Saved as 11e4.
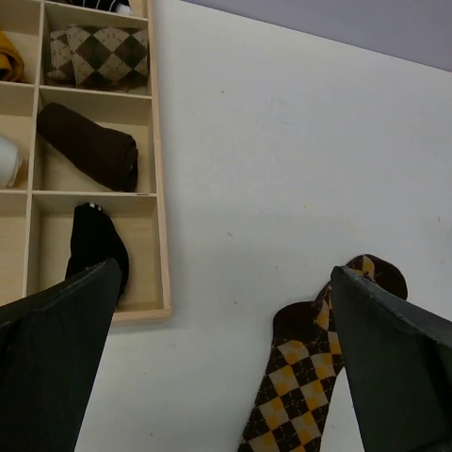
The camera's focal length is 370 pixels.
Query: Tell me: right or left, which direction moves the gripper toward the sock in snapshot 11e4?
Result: Left
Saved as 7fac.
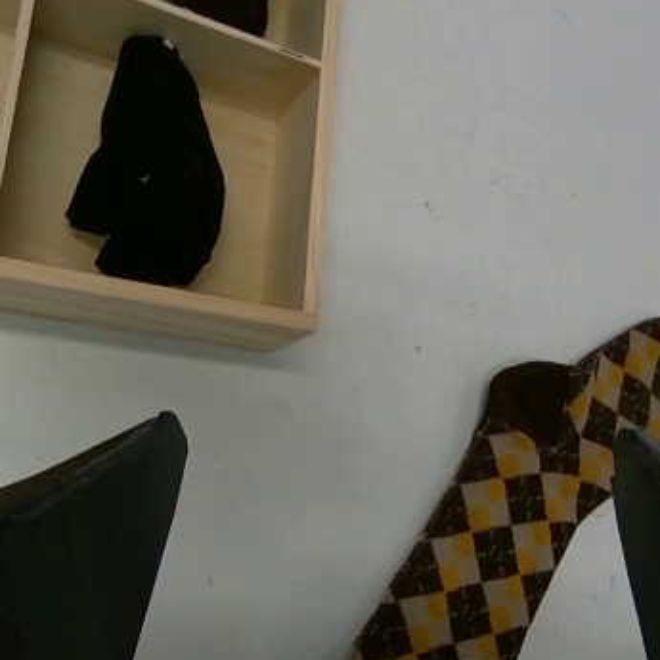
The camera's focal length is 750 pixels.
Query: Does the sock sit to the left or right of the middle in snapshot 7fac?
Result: Right
